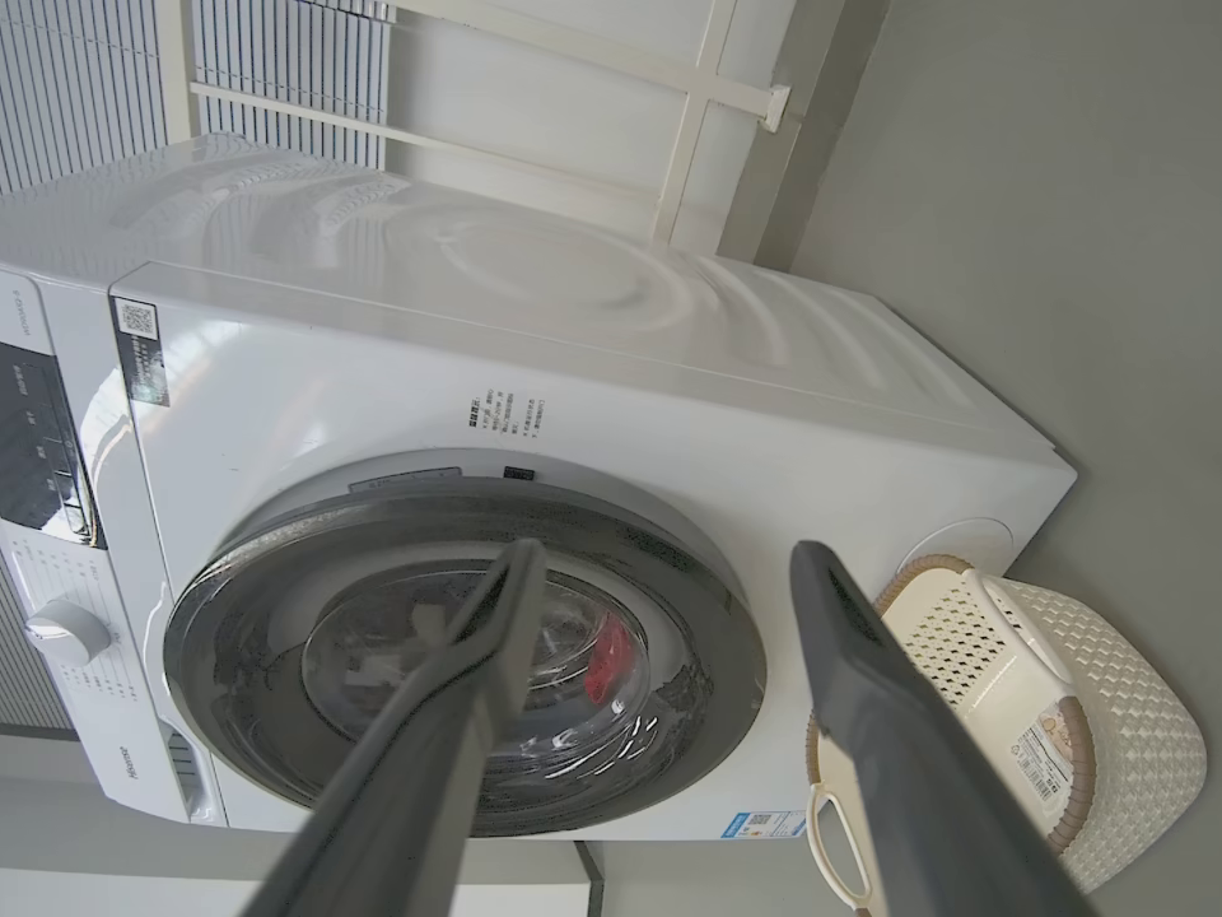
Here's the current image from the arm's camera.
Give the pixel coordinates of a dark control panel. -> 13,432
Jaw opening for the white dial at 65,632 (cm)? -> 5.5cm wide.
